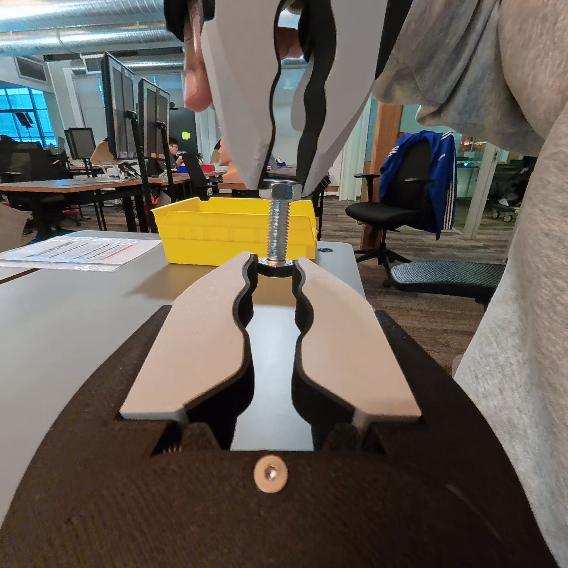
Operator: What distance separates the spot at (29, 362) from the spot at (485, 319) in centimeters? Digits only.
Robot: 41.6
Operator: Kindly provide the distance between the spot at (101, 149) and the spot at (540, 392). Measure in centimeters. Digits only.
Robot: 296.3
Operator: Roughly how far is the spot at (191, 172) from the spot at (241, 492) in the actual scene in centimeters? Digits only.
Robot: 380.5
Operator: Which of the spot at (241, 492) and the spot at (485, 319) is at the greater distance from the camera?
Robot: spot at (485, 319)
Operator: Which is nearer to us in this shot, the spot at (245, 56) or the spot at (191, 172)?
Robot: spot at (245, 56)
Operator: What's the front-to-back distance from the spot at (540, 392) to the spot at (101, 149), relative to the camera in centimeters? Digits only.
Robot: 215.5
